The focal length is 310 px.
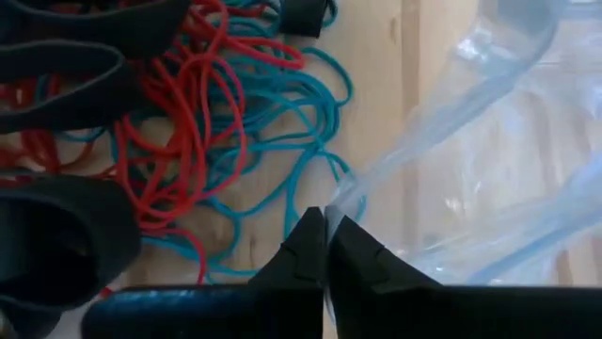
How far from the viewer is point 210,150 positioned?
12.4cm

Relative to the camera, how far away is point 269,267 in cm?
6.3

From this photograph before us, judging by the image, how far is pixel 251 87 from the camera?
0.132 meters

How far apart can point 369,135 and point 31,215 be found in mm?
141

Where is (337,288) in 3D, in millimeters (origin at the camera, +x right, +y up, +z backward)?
(10, -33, -85)

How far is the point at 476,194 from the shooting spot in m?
0.185

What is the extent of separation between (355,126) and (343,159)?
0.066 feet

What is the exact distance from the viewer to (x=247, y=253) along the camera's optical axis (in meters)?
0.132

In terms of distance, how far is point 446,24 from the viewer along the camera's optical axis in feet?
0.662

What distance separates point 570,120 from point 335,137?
0.190 m

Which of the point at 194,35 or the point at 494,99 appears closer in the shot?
the point at 194,35

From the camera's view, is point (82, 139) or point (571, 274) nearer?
point (82, 139)

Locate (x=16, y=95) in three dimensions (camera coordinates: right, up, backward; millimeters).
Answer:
(-95, 24, -102)

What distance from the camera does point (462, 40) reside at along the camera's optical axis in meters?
0.204

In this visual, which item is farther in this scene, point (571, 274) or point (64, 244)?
point (571, 274)

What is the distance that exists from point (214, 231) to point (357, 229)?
0.231 feet

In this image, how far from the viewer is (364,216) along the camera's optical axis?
156 millimetres
